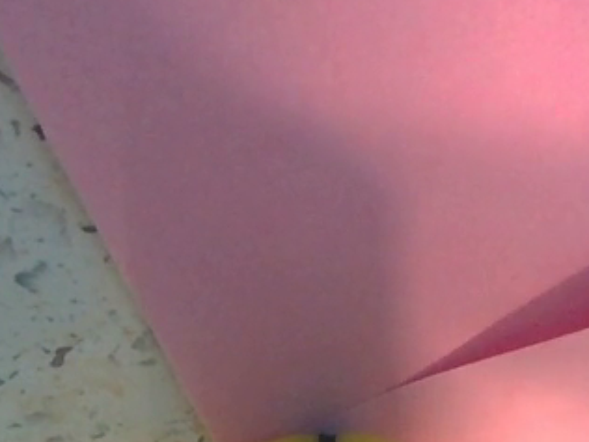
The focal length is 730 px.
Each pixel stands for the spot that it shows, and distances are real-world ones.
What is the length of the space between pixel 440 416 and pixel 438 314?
0.01 m

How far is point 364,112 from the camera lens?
3.14 inches

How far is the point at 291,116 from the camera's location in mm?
77

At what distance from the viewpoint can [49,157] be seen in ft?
0.24

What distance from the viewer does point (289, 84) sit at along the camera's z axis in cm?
7.6

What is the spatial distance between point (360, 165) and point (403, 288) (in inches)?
0.68

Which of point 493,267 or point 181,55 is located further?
point 493,267

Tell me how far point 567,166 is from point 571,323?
2.3 centimetres

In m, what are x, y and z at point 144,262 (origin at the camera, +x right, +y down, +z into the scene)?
(-0.016, 0.004, 0.078)

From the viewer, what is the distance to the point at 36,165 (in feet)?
0.23

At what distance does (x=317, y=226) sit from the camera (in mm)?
83

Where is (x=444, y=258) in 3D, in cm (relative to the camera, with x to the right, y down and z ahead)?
(1.9, 0.5, 8.9)

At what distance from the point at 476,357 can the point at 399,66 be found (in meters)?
0.04

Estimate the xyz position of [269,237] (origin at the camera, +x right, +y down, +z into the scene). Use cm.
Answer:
(-0.3, 0.2, 8.1)

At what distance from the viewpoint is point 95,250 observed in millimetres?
76

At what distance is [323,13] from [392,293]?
1.36 inches

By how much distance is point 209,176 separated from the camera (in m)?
0.08

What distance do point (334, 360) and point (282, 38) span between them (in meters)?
0.04

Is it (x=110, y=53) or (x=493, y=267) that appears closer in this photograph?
(x=110, y=53)

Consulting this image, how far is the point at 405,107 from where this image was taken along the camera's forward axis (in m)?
0.08
